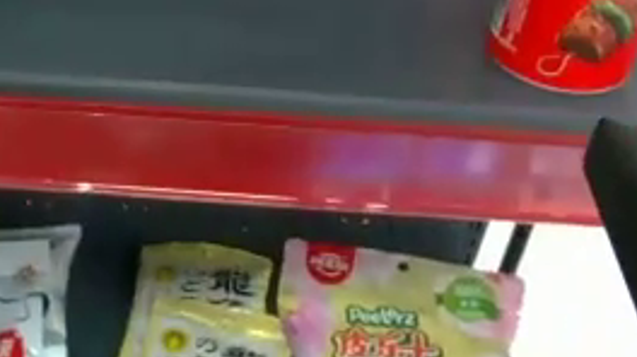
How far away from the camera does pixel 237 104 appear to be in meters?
0.332

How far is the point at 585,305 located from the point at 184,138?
135.1 centimetres

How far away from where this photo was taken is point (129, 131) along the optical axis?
1.073 feet

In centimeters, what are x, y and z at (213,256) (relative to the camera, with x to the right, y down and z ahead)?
(-10.6, 7.9, 79.9)

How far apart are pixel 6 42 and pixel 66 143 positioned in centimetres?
6.2

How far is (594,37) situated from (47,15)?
0.244 m

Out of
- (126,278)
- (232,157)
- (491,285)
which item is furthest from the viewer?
(126,278)

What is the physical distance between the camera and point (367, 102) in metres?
0.339

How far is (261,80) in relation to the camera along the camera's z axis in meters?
0.342

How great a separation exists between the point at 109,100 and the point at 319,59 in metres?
0.097

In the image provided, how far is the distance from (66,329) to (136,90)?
1.516ft

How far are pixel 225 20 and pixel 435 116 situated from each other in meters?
0.114

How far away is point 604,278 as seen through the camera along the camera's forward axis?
159.0 centimetres

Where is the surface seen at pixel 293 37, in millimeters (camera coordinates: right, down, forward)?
(-12, -66, 376)

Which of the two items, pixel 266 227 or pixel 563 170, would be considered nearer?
pixel 563 170

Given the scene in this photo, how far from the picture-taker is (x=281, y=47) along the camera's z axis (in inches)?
14.44

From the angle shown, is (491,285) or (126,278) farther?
(126,278)

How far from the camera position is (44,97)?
32.3 centimetres

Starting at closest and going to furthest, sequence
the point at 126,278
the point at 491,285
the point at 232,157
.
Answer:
the point at 232,157 → the point at 491,285 → the point at 126,278

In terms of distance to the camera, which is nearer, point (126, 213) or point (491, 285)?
point (491, 285)

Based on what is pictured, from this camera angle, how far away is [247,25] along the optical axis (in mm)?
380

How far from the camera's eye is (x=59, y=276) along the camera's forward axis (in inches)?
29.06

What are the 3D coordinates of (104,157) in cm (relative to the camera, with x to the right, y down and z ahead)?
(-9.0, -0.9, 33.1)
